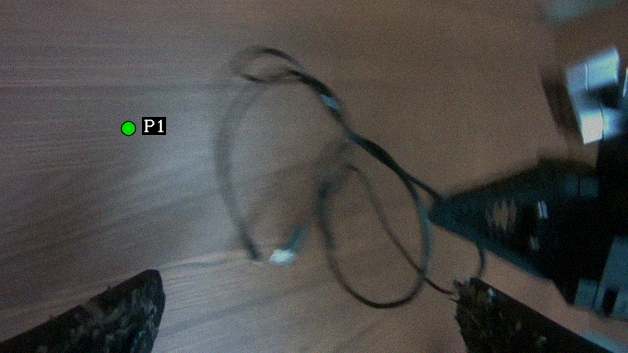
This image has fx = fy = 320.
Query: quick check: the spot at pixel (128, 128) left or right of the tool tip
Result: left
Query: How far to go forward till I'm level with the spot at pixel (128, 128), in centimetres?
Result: 27.6 centimeters
